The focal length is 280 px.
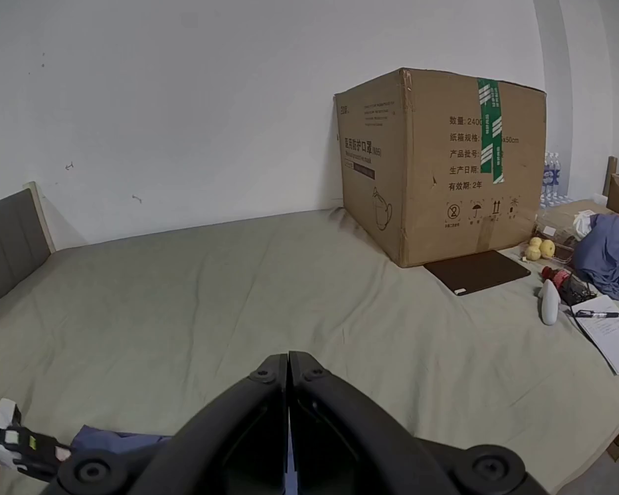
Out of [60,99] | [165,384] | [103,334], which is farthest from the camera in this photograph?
[60,99]

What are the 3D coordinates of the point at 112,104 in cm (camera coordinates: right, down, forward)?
(-82.1, -59.5, 88.5)

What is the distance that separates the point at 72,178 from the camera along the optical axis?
0.958 m

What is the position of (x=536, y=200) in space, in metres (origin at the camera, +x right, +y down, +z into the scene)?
(0.730, -0.140, 0.704)

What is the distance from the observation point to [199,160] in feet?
3.482

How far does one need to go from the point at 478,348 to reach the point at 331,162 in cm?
94.5

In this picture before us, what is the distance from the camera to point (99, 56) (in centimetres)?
77.6

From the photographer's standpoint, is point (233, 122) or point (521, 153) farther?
point (233, 122)

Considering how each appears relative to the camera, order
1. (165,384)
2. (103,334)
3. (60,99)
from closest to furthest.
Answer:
(165,384) < (103,334) < (60,99)

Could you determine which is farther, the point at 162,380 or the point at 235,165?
the point at 235,165

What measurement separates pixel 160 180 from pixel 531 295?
1332mm

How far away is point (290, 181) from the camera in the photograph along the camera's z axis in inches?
46.03

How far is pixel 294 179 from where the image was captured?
1170 millimetres

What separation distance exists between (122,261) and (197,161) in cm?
50.3

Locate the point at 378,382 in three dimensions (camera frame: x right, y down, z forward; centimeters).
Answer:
(10.8, 20.8, 39.6)

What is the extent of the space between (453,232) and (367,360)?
1.451ft

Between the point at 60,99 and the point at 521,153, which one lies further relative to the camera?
the point at 60,99

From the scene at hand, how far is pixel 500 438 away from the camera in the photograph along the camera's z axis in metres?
0.267

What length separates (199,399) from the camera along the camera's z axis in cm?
37.6

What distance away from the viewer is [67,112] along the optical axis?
0.836m

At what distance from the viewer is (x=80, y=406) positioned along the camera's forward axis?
1.060ft

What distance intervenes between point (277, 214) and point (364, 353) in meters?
0.847

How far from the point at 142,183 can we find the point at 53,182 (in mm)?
506
